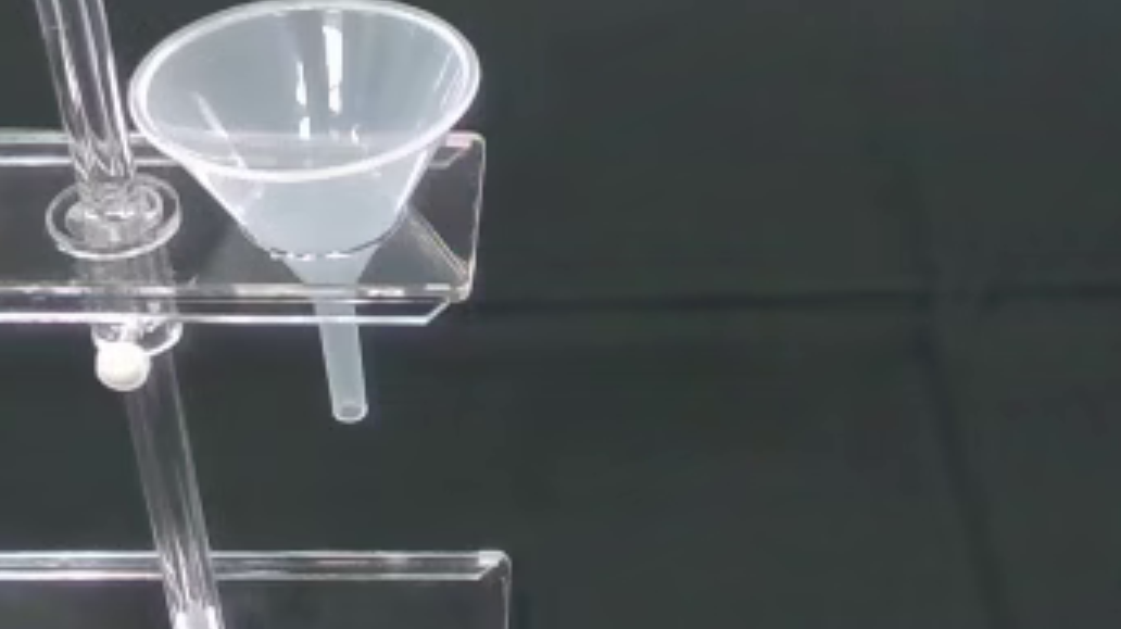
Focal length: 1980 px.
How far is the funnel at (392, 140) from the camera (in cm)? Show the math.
True size ≈ 7.0 cm
Edges: (252, 236), (478, 82)
Size in pixels = sqrt((478 - 252)^2 + (236 - 82)^2) = 273 px
Depth = focal length * true size / size in pixels = 1980 * 7.0 / 273 = 50.8 cm
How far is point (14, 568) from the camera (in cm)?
69.2
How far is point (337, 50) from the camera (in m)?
0.540
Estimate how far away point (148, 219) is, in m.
0.529
